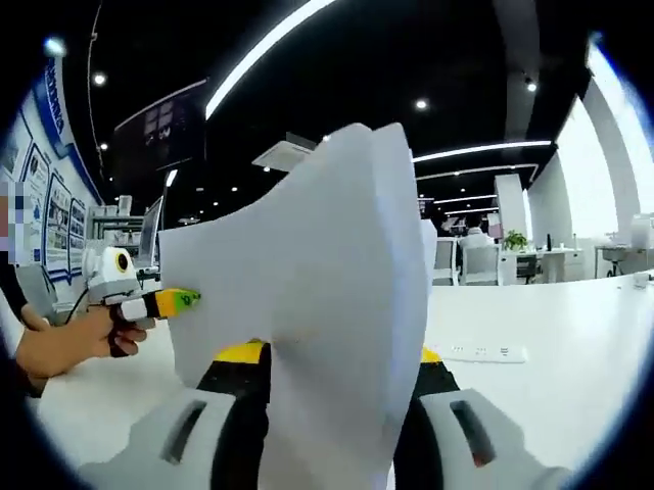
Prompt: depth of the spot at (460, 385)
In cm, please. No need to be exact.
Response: 19

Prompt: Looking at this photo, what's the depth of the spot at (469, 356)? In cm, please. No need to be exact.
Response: 24

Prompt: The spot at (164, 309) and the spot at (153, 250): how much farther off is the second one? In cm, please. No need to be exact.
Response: 37

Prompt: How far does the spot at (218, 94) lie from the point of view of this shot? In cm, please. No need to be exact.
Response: 159

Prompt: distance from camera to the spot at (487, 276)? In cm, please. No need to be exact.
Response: 177

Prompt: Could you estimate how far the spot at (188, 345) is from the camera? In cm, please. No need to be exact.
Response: 20

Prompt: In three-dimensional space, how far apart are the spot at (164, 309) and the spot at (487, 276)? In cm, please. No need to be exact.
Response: 245

